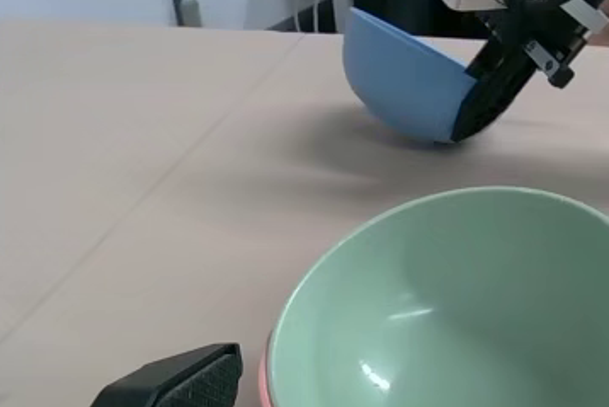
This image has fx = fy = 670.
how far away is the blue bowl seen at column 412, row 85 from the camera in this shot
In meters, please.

~0.450 m.

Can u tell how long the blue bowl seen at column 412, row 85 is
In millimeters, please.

~89 mm.

